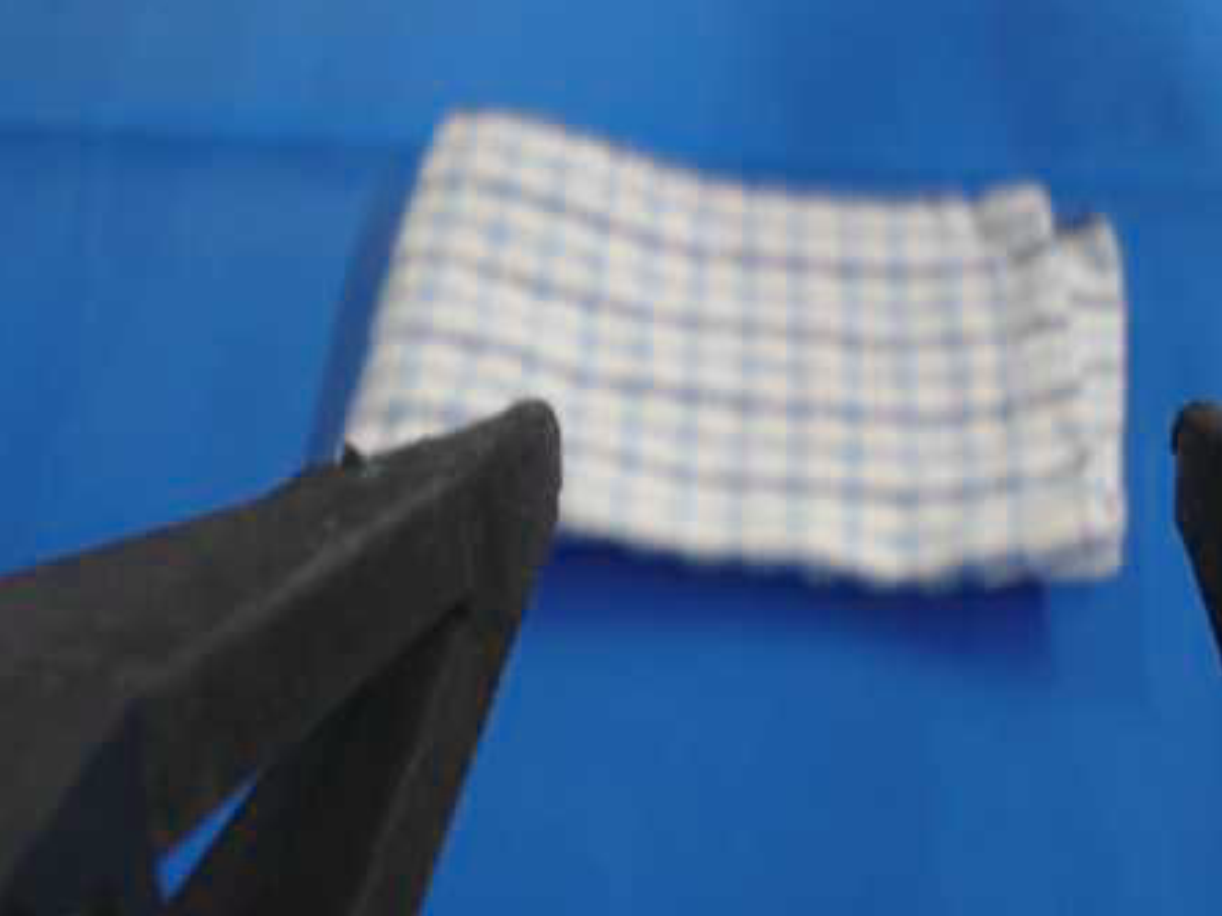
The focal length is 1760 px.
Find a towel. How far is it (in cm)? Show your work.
Pixel: (839, 387)
Edges: (378, 306), (1124, 408)
Apparent size = sqrt((1124 - 378)**2 + (408 - 306)**2) = 753 px
Actual size ~ 18.6 cm
Depth = focal length * actual size / apparent size = 1760 * 18.6 / 753 = 43.5 cm
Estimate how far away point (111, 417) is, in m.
0.420
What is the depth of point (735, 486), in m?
0.413
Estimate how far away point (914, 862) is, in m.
0.355
